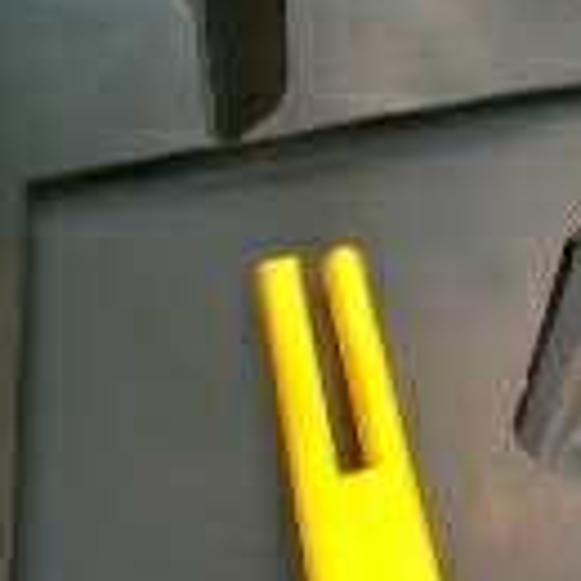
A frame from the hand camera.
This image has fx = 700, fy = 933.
The camera sees pixel (315, 11) at a depth of 31.5 cm.
Pixel (368, 230) has a depth from the camera of 29.9 cm.
Between pixel (301, 511) and pixel (413, 149), the one that lies farther from the camera is pixel (413, 149).
Between pixel (15, 399) and pixel (368, 230), the distance is 14.6 cm.
